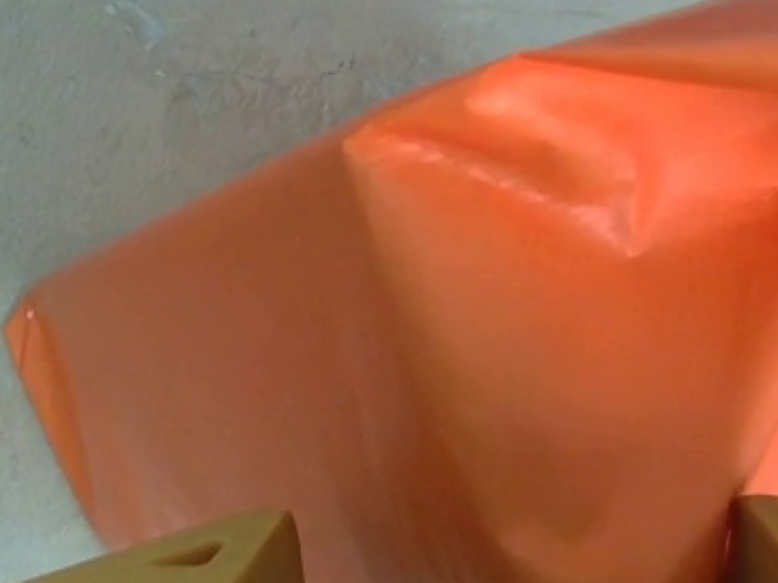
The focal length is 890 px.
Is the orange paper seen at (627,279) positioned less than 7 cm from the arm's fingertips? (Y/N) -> Y
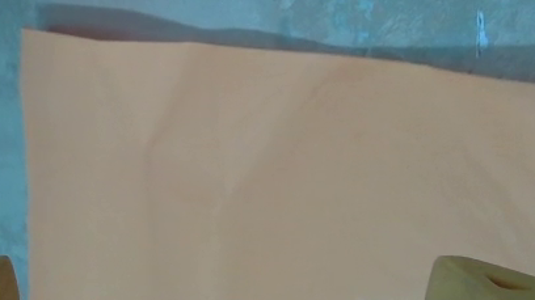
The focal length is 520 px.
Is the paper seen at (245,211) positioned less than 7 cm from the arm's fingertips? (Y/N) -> N
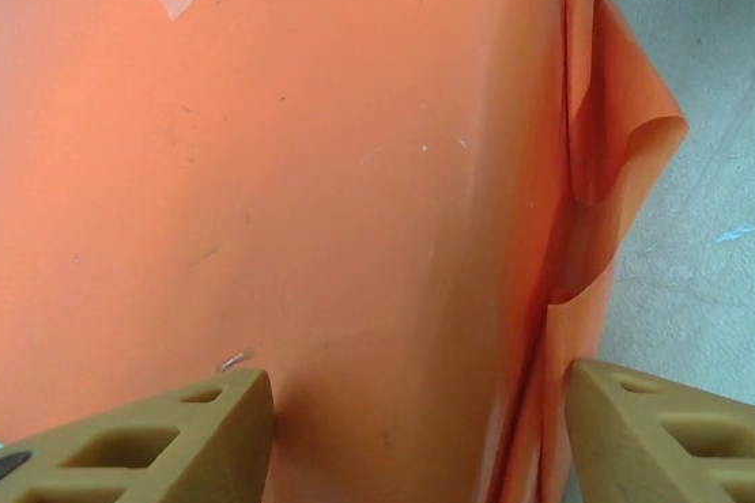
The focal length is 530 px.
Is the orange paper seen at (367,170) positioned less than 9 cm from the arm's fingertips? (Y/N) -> Y
